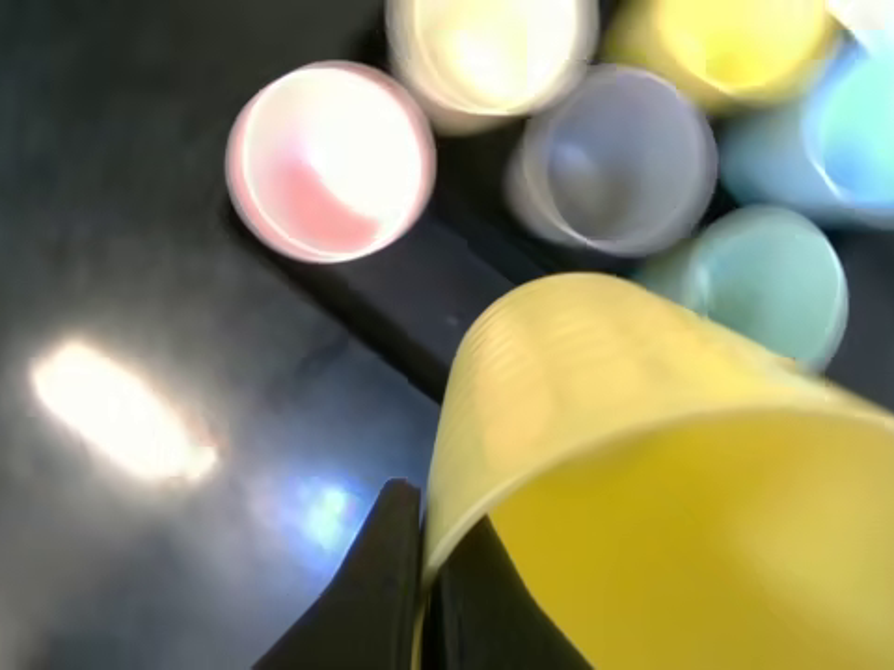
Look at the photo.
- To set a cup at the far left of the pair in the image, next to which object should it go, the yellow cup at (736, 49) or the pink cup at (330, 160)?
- the pink cup
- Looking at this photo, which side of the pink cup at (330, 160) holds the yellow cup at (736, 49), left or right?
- right
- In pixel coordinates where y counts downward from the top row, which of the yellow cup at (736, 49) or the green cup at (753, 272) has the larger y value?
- the green cup
